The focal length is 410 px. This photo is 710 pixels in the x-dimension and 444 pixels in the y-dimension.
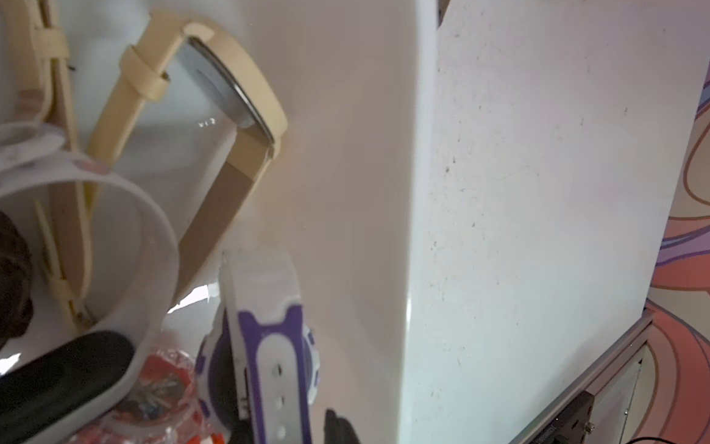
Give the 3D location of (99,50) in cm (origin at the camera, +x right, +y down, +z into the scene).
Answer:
(-6.1, -3.9, 8.9)

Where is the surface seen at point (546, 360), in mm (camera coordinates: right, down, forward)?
(158, 111, 386)

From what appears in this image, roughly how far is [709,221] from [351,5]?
640mm

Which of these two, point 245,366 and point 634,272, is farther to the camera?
point 634,272

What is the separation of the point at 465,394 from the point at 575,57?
0.214 metres

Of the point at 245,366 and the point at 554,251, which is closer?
the point at 245,366

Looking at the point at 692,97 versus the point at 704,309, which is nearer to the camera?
the point at 692,97

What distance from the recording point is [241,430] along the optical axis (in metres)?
0.085

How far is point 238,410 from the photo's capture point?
0.091 m

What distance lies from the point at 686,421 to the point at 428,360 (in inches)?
22.37

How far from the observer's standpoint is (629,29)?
31.9 cm

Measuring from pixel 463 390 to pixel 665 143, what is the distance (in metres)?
0.330

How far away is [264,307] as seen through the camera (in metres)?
0.083

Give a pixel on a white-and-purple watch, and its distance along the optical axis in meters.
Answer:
(271, 344), 0.082 meters

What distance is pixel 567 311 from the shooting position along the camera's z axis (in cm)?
38.7

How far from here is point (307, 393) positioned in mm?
84

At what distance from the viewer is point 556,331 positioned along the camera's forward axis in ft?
1.249

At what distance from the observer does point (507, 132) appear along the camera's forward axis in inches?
9.51
